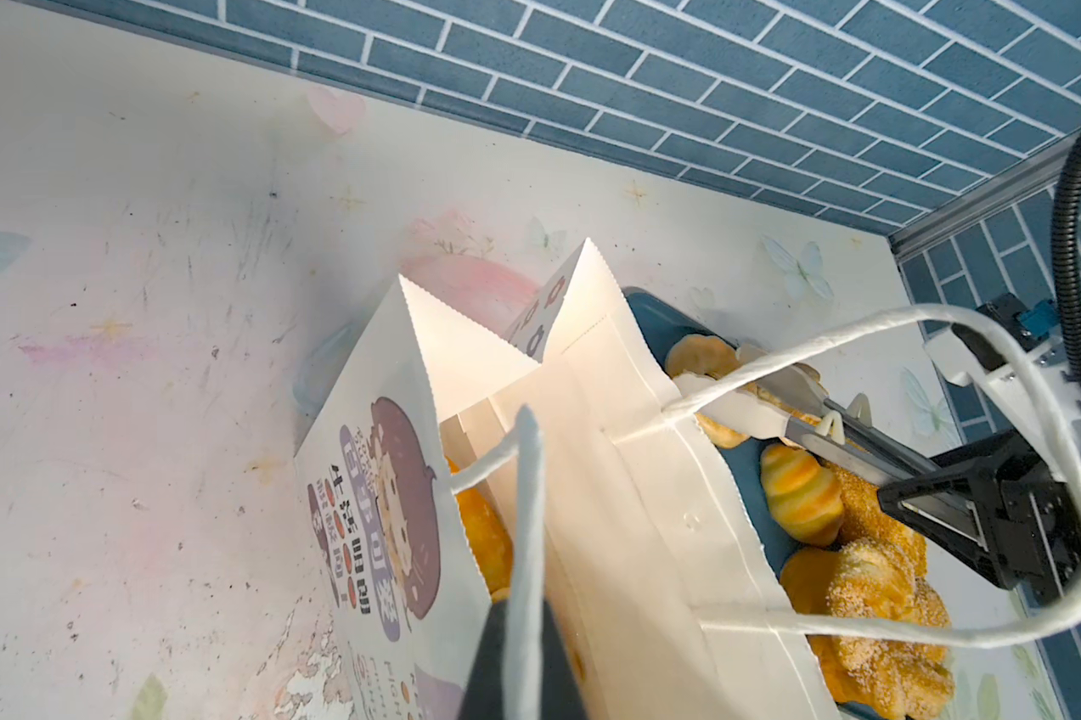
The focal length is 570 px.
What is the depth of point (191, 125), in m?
0.465
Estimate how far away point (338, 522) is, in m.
0.245
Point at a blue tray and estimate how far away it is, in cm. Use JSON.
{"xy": [665, 324], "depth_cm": 59.8}
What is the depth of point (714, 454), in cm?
20.5
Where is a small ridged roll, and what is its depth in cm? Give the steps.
Position in the image: (801, 484)
Edge pixels: (768, 502), (837, 485)
Size in pixels = √((837 − 768)² + (502 − 485)²) = 71 px
True size ≈ 6.2 cm
Depth = focal length × true size / size in pixels = 570 × 6.2 / 71 = 49.8 cm
